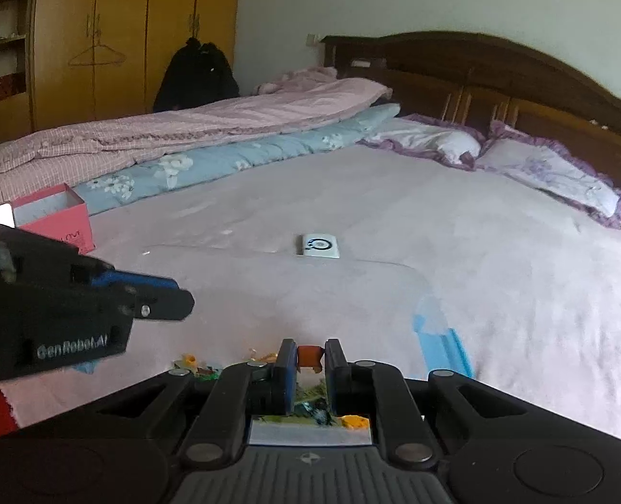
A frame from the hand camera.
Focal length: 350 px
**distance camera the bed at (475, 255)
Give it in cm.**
68.4cm

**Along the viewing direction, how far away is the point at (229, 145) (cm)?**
105.5cm

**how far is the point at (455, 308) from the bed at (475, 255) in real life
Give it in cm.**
21.3cm

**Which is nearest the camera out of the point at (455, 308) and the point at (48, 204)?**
the point at (455, 308)

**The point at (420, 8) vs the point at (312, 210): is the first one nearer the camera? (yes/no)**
no

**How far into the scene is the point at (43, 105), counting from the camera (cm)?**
158.3cm

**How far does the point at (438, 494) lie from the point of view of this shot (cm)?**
4.3cm

